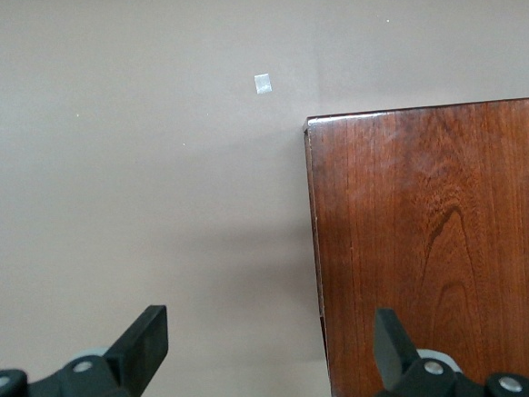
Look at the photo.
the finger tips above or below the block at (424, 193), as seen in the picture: below
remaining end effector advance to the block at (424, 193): 232 mm
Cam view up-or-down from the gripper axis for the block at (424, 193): up
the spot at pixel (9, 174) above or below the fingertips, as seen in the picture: above
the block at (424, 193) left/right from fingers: right by 156 mm
